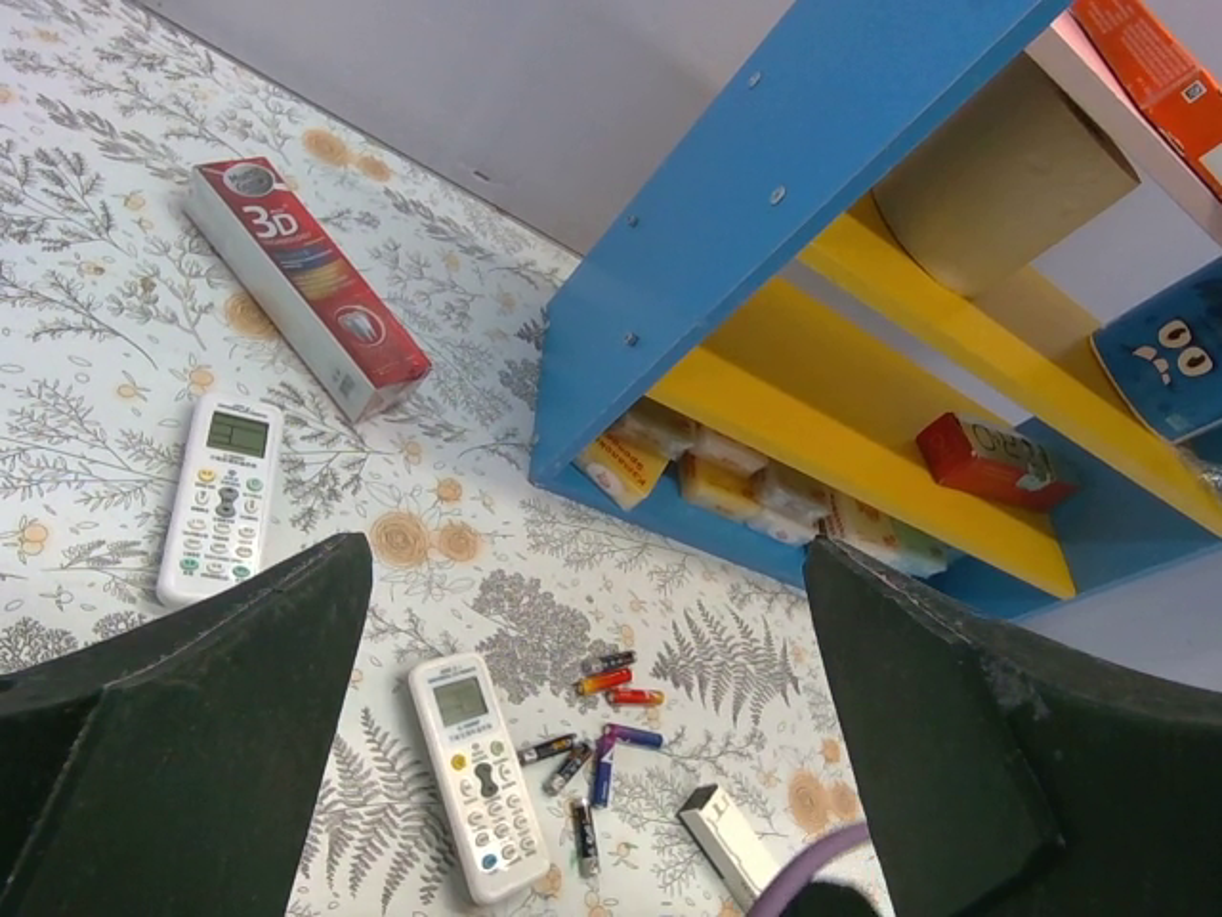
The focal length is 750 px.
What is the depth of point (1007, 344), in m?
0.486
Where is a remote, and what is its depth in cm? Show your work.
Pixel: (499, 839)
Edge pixels: (440, 788), (516, 763)
Size in pixels = √((516 − 440)² + (788 − 763)²) = 80 px
Actual size ≈ 4.5 cm
Depth = focal length × actual size ÷ size in pixels = 750 × 4.5 ÷ 80 = 42.2 cm
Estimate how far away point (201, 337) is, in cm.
47.2
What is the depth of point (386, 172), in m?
0.645
